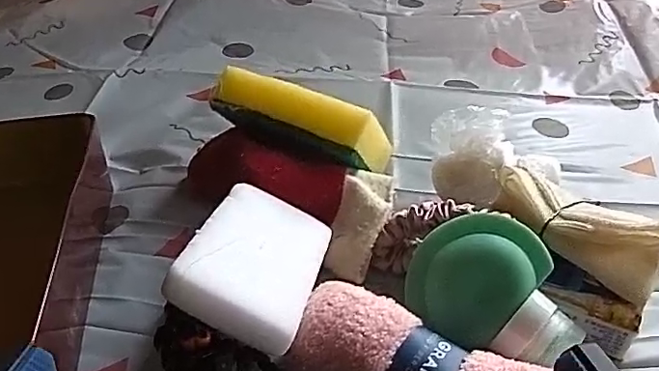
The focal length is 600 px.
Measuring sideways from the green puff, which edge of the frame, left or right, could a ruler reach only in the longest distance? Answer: left
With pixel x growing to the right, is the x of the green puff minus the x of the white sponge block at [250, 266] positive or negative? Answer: positive
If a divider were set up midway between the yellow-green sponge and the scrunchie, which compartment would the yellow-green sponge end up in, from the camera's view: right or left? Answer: left
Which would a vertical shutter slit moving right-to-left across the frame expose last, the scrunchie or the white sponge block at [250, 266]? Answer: the white sponge block
